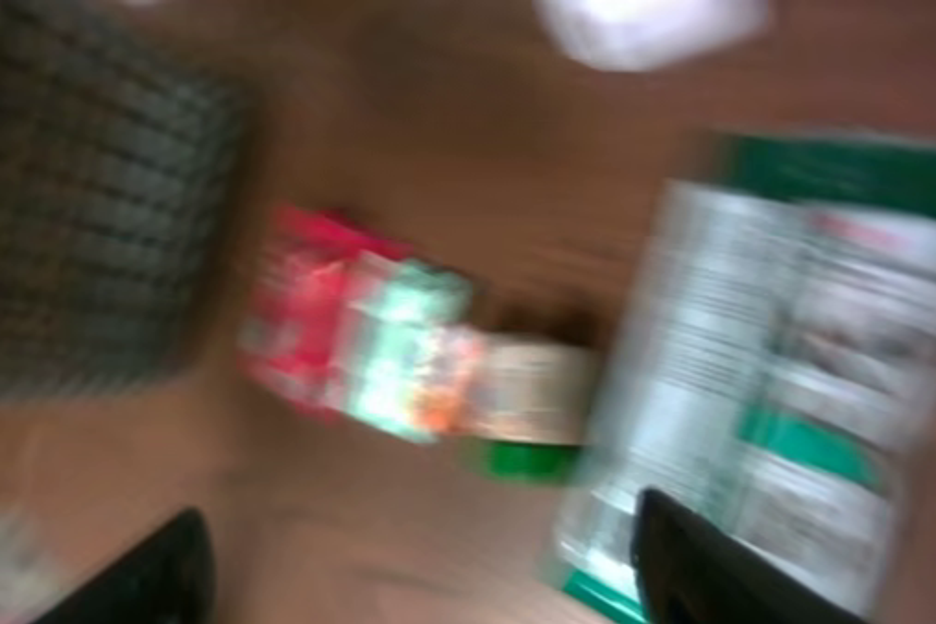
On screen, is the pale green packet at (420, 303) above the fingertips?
yes
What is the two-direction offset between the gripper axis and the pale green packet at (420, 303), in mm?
right: 7 mm; down: 101 mm
